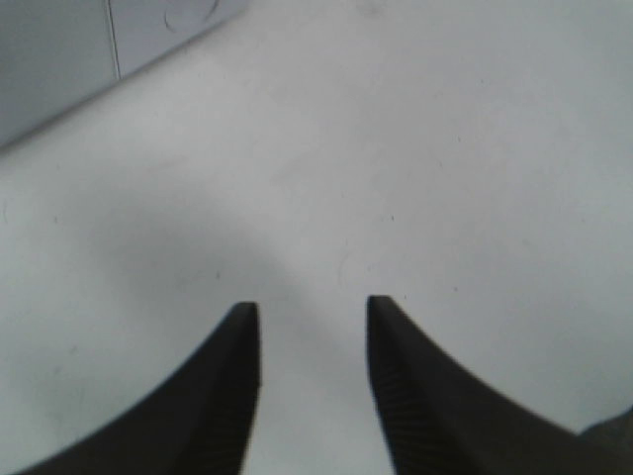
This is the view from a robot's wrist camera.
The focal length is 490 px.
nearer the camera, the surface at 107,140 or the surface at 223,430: the surface at 223,430
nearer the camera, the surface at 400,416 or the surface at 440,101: the surface at 400,416
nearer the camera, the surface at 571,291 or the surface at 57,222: the surface at 57,222
